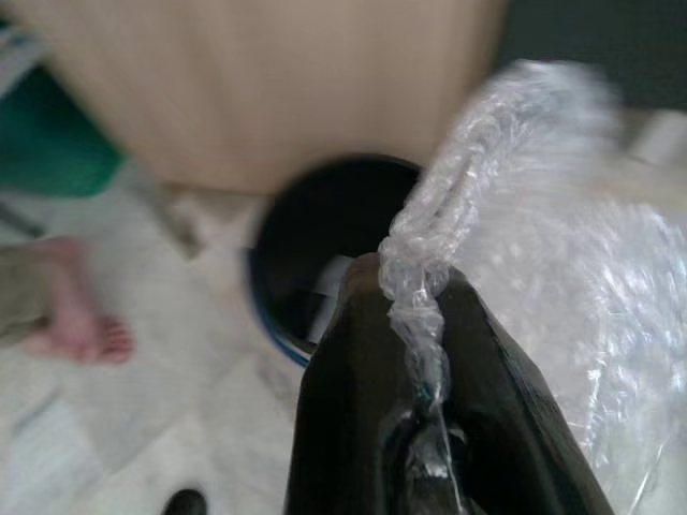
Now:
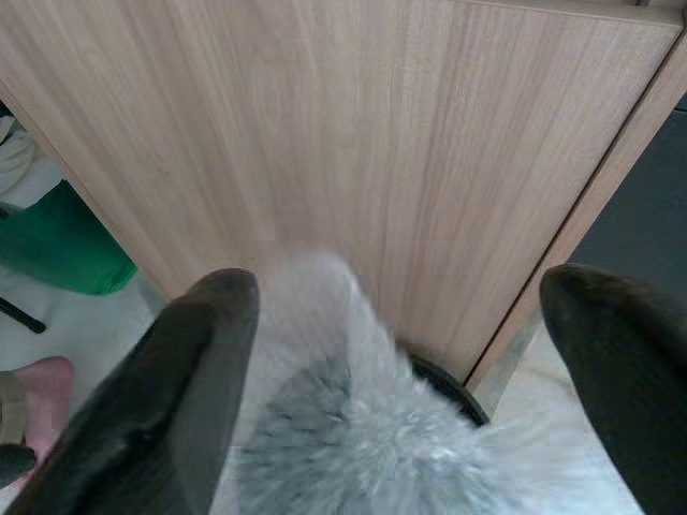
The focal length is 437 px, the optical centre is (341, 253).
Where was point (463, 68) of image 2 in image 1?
out of view
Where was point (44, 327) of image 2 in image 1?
[43, 232]
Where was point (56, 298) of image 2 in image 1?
[48, 206]
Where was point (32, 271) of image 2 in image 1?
[19, 180]
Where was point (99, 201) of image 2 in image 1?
[67, 53]
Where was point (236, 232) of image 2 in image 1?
[200, 53]
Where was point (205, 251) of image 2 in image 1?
[176, 93]
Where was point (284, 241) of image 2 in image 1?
[244, 51]
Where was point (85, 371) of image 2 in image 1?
[89, 261]
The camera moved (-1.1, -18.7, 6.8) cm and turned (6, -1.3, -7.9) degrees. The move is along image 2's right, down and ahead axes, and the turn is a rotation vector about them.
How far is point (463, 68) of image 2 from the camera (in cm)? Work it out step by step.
Same point in image 1: out of view, so can't triangulate
Depth by eye ~ 24.3 cm
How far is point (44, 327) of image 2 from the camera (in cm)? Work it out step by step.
Same point in image 1: (43, 232)
Lens distortion: small
Without the rotation = (43, 232) rotated by (-6, 1.3, 7.9) degrees = (61, 238)
Disparity in y = 238 - 327 = -89 px
Pixels from centre = 238 - 253 = -15 px
Depth = (focal length * move down - pixels from centre * move ahead) / disparity = (437 * (-18.7) - (-15) * 6.8) / (-89) = (-8171.9 - (-102)) / (-89) = -8069.9 / (-89) = 90.7 cm
